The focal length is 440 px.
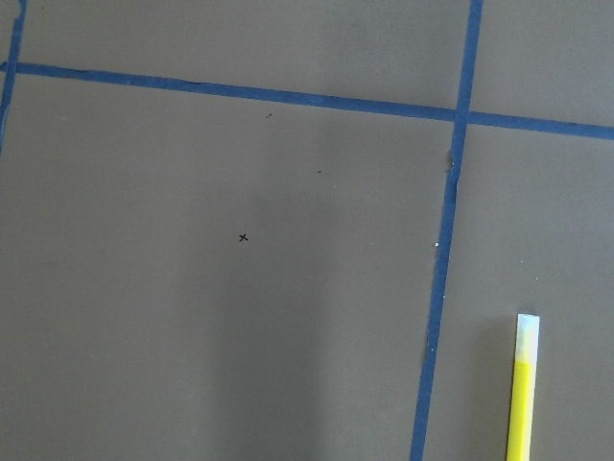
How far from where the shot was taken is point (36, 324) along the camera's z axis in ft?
1.279

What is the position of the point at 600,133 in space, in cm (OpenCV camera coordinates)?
(23.5, -7.7, 35.6)

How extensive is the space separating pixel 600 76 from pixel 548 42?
49 mm

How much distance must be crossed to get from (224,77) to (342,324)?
23.4 centimetres

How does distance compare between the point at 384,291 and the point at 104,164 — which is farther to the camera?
the point at 104,164

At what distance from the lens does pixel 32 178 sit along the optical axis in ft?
1.300

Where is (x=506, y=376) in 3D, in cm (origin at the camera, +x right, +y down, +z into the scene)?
(15.8, 11.8, 35.5)

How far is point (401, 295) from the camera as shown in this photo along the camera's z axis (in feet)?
1.195

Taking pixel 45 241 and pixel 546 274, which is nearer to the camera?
pixel 546 274

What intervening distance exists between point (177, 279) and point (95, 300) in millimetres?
76

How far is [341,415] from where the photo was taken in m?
0.364

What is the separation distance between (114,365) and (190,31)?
298 millimetres

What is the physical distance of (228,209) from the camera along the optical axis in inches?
14.95

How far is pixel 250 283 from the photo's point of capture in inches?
14.78

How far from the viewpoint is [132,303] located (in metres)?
0.383

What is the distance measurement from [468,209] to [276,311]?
0.179 meters

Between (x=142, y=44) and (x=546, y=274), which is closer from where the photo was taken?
(x=546, y=274)

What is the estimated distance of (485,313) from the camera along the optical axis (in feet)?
1.174

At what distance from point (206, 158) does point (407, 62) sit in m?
0.188

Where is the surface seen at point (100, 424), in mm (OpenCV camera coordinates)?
(-179, 169, 381)

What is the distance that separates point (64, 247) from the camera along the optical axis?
1.282ft
